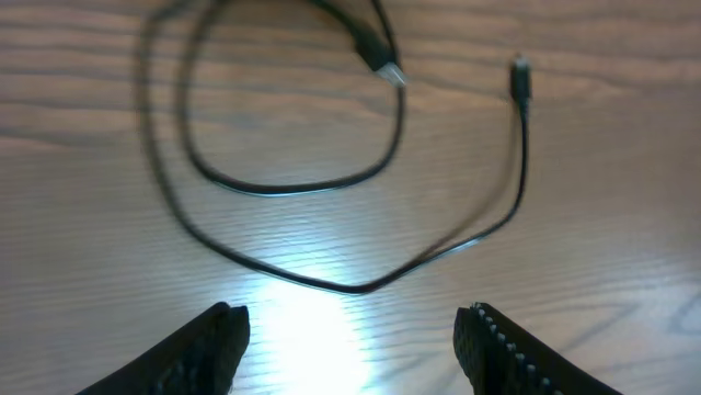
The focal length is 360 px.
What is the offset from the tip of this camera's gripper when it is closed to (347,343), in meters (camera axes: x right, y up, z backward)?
(-0.003, -0.071, -0.159)

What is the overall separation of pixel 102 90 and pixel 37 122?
0.118 ft

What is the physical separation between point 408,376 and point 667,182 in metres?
0.260

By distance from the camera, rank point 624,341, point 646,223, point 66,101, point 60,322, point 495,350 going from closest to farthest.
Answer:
point 495,350 < point 66,101 < point 60,322 < point 646,223 < point 624,341

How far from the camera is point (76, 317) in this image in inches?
8.25

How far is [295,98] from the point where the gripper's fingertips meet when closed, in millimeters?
149

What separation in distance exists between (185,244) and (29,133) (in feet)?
0.315

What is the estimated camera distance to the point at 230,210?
21.5 centimetres

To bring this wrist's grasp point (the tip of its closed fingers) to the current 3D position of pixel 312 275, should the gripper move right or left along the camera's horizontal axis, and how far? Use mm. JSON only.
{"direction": "left", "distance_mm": 26}

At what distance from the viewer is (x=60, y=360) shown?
0.213 metres

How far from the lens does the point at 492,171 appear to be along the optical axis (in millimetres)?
247

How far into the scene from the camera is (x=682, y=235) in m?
0.302

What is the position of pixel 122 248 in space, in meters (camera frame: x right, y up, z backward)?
(-0.135, -0.029, -0.206)

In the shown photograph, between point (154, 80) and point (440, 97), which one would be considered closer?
point (154, 80)

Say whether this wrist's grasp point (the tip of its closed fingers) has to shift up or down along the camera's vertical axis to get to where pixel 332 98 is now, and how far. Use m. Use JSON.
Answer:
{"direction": "up", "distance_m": 0.093}

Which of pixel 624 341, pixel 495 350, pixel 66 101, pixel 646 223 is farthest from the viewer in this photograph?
pixel 624 341

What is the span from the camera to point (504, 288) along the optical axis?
0.897 feet

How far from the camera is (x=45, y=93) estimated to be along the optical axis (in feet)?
0.591

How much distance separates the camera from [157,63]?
0.188 metres

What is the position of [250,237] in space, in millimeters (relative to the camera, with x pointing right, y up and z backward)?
(-64, -24, -221)

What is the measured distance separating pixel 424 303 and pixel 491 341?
0.609 ft

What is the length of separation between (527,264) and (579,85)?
0.444 ft

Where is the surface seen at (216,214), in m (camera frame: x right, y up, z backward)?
(-0.082, -0.010, -0.213)

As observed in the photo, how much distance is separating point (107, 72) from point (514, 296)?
30.6 centimetres

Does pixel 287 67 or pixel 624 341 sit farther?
pixel 624 341

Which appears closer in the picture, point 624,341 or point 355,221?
point 355,221

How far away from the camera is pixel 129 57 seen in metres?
0.185
